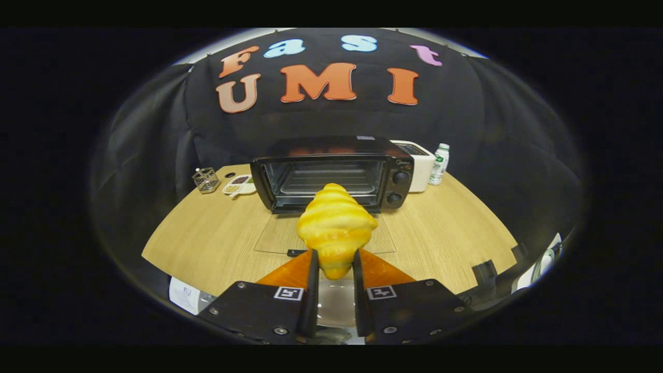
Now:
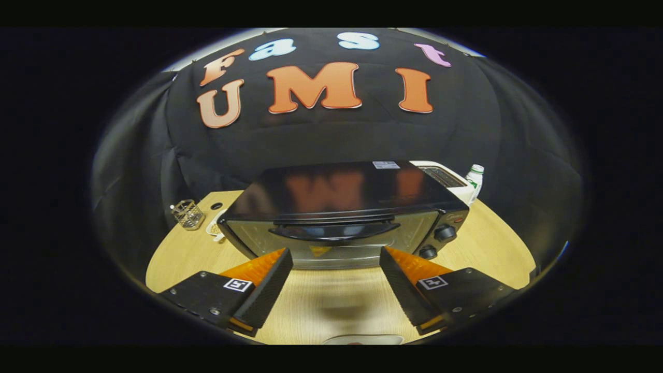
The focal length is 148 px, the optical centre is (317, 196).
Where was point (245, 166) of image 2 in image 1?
[256, 145]
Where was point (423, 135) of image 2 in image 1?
[410, 124]
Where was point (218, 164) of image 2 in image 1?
[231, 143]
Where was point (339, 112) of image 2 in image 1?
[337, 102]
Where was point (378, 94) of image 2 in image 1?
[371, 89]
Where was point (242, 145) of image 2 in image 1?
[255, 127]
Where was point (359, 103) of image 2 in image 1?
[354, 96]
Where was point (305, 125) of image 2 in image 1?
[309, 112]
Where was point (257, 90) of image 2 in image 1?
[272, 83]
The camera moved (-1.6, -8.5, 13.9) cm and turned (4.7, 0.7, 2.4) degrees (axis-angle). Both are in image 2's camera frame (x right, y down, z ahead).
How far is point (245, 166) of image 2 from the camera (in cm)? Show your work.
In image 1: (256, 145)
Lens distortion: too large to triangulate
Depth by eye ≈ 76.6 cm
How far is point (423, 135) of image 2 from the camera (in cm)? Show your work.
In image 1: (410, 124)
Lens distortion: too large to triangulate
Depth by eye ≈ 47.6 cm
